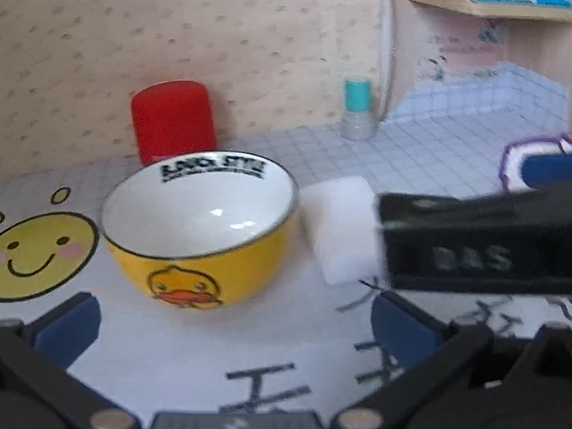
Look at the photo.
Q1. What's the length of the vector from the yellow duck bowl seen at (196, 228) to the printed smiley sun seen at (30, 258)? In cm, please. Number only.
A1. 14.8

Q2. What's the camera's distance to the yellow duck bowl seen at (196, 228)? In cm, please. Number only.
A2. 29.1

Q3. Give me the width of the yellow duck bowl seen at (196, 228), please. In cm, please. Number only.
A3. 10.6

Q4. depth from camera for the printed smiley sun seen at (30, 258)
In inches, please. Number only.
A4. 12.5

